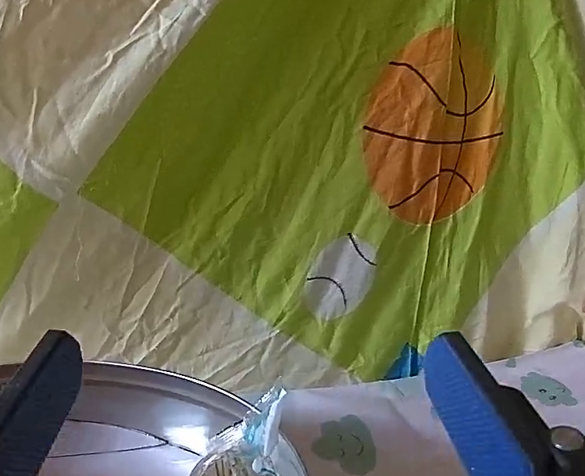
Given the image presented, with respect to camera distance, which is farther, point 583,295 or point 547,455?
point 583,295

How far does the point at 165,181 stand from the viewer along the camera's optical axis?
35.0 centimetres

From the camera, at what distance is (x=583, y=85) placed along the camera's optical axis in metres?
0.37

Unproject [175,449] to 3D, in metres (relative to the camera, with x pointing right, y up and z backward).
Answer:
(-0.077, -0.146, -0.298)

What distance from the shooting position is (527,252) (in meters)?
0.42

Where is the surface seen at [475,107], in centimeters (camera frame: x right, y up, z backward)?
(16.1, 11.0, -38.6)

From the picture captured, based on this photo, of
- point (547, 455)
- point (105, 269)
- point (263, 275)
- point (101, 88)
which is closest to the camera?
point (547, 455)

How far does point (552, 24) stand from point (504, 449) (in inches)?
16.73

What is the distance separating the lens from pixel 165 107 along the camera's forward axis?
329 millimetres

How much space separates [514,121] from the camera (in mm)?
394

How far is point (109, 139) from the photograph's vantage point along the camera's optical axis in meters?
0.32

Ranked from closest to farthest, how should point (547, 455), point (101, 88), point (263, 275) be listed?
1. point (547, 455)
2. point (101, 88)
3. point (263, 275)

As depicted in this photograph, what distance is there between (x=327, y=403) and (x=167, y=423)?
135 mm

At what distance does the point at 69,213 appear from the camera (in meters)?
0.33

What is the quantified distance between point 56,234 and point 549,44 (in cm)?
45.5

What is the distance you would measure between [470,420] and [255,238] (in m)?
0.30

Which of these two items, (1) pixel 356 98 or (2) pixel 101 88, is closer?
(2) pixel 101 88

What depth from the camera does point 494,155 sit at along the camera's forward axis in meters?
0.40

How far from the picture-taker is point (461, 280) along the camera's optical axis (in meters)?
0.41

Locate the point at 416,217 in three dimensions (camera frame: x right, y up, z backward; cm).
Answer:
(10.4, 1.6, -39.4)

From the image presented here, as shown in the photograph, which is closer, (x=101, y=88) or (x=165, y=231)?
(x=101, y=88)

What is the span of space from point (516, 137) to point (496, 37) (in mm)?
91

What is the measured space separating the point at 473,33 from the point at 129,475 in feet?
1.43
